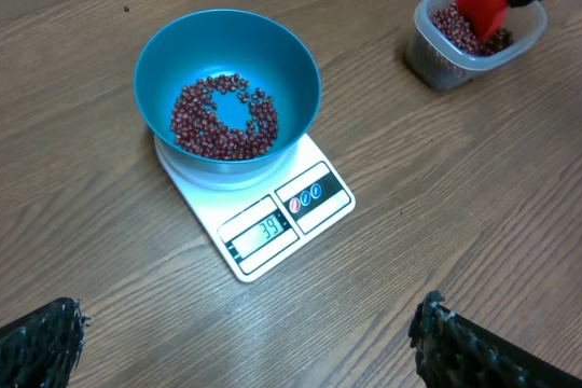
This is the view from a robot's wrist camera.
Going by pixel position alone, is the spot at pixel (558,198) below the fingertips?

No.

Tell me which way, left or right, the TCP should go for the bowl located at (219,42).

The lateral correction needed for the bowl located at (219,42) is to the left.

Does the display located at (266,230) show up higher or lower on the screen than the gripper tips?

The display located at (266,230) is higher in the frame.

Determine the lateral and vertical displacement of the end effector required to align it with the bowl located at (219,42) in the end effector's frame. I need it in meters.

The alignment correction needed for the bowl located at (219,42) in the tool frame is 0.035 meters left and 0.055 meters up.

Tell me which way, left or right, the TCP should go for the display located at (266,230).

The lateral correction needed for the display located at (266,230) is to the right.

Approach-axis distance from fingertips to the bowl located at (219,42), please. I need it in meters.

Projected onto the approach axis, the distance from the fingertips to the bowl located at (219,42) comes to 0.323 meters.

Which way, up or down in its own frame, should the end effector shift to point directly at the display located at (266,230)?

To aim directly at the display located at (266,230), the end effector must shift, in its own frame, down.

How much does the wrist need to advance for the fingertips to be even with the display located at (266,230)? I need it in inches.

The along-axis distance from the fingertips to the display located at (266,230) works out to 9.0 inches.

